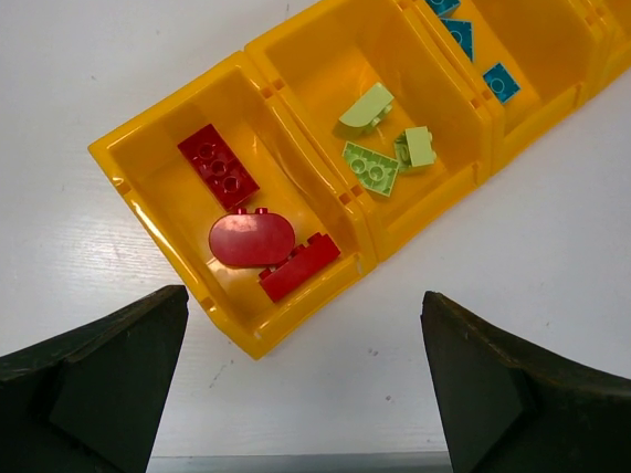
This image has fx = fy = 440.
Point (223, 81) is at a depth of 11.5 in.
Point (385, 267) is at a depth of 14.6 in.
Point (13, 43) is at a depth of 13.7 in.
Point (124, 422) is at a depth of 4.1 in.
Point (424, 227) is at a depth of 13.8 in.
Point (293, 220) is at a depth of 14.1 in.
